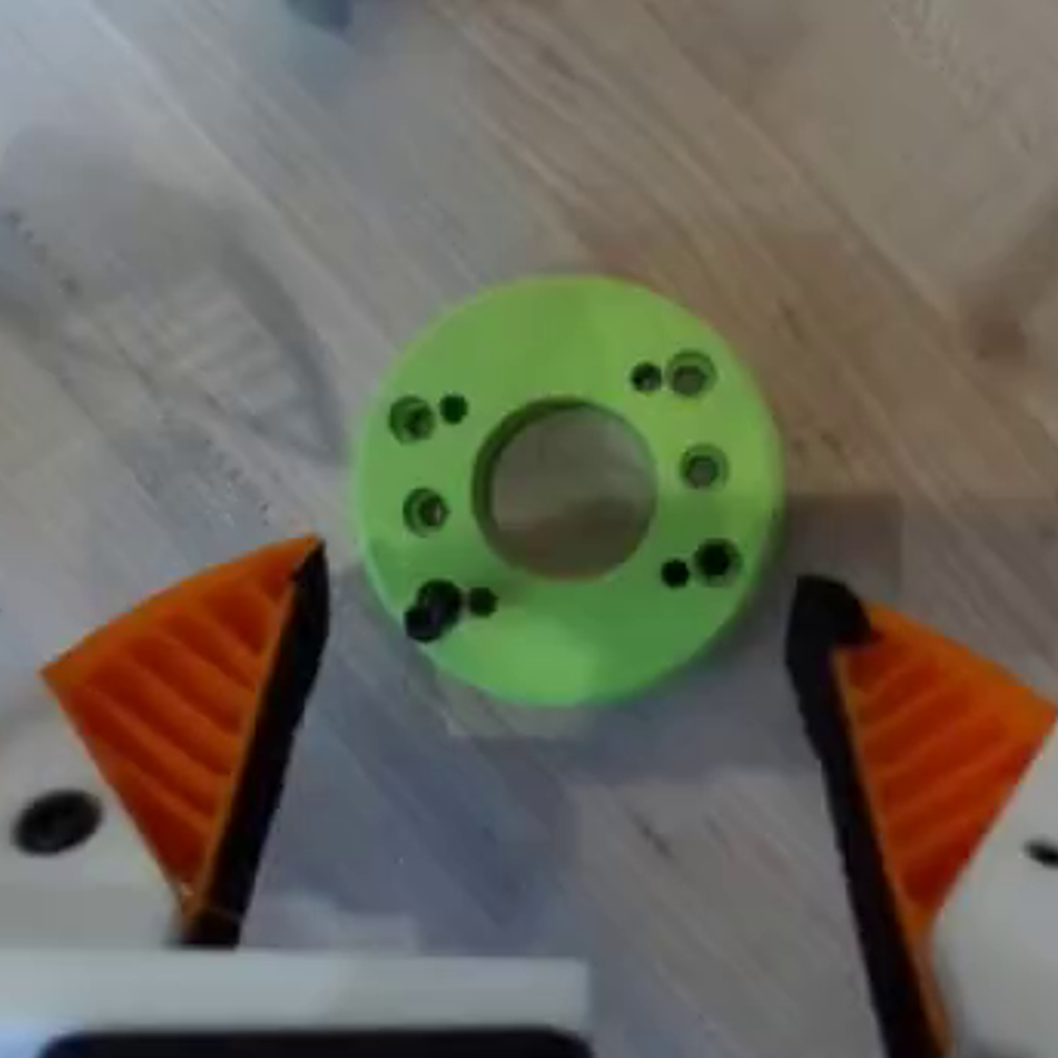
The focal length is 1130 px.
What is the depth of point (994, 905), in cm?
13.4
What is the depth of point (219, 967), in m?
0.117
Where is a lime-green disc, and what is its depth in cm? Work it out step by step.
Location: (548, 346)
Edges: (420, 636), (718, 338)
Size in the image = √((718 − 420)² + (636 − 338)²) = 421 px
Real size ≈ 8.3 cm
Depth = focal length × real size / size in the image = 1130 × 8.3 / 421 = 22.3 cm
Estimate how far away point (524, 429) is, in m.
0.245
